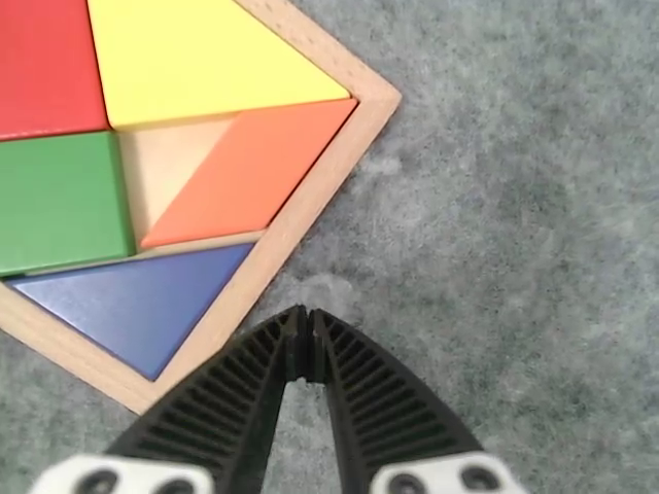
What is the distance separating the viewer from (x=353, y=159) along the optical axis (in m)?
0.15

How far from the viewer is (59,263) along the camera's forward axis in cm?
12.9

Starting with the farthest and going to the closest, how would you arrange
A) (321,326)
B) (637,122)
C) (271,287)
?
(637,122) > (271,287) > (321,326)

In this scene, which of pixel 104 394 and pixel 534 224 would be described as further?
pixel 534 224

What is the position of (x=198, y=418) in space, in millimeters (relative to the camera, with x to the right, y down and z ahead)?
(-26, 32, 87)

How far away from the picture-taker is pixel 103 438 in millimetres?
140

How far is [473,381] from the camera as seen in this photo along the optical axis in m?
0.16

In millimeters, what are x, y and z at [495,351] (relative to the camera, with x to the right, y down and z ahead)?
(54, 36, 161)

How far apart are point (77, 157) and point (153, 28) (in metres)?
0.04

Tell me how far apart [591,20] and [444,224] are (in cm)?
9.1

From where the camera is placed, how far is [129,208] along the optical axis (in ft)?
0.45

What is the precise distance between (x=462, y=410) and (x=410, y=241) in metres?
0.06

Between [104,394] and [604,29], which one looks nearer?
[104,394]

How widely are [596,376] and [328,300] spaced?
100 millimetres

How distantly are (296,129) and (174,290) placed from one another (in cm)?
6.0

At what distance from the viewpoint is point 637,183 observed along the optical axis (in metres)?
0.17

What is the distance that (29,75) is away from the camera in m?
0.13

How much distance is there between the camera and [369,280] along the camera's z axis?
15.4cm

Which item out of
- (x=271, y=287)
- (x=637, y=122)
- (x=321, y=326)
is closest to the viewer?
(x=321, y=326)

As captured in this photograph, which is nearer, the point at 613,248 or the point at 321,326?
the point at 321,326

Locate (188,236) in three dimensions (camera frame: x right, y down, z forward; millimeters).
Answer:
(-44, -3, 137)

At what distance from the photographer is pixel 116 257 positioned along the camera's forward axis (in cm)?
13.2

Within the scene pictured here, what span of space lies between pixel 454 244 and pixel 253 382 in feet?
0.29
